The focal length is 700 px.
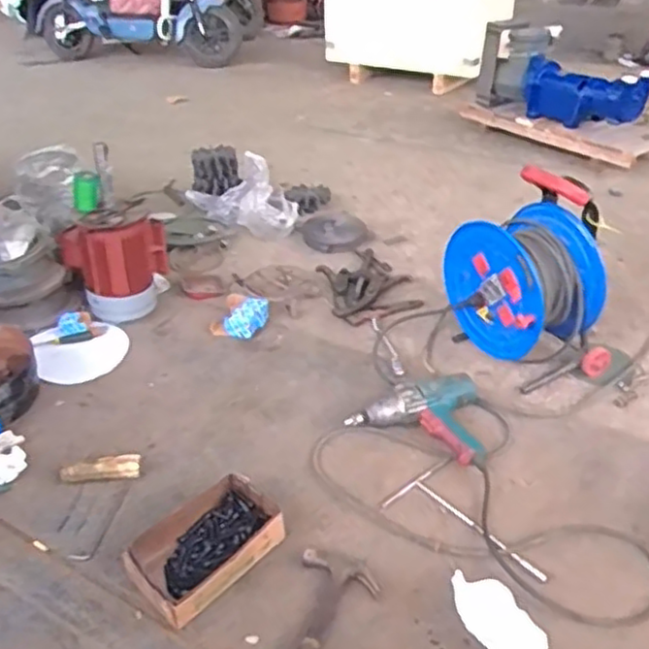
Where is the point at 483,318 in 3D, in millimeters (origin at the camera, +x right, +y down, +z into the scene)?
(343, -13, 1516)

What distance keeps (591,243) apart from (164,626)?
1100mm

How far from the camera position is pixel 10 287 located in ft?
5.21

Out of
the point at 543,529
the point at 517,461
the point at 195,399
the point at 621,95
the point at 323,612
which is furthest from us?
the point at 621,95

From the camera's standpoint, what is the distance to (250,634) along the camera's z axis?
1.03 metres

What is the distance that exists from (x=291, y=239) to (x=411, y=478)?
945mm

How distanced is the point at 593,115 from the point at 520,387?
1.58 m

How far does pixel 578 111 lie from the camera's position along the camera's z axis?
2645mm

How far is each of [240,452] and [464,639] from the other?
1.722 feet

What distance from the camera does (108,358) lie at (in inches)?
64.25

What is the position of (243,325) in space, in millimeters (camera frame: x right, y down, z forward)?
(-189, 2, 1633)

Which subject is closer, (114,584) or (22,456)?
(114,584)

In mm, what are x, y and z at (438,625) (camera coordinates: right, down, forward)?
(168, 446, 1053)

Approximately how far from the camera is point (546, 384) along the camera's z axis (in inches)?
59.53

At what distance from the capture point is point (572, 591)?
1.10 m

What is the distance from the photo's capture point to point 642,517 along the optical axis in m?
1.21

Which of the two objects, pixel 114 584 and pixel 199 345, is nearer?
pixel 114 584

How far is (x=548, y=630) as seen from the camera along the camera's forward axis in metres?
1.04

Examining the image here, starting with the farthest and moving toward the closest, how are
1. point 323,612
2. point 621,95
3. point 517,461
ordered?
point 621,95
point 517,461
point 323,612

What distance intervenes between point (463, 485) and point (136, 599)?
592 mm

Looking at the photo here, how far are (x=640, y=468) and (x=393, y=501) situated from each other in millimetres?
467

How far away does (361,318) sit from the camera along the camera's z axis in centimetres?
172.9

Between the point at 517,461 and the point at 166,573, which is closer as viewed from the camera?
the point at 166,573
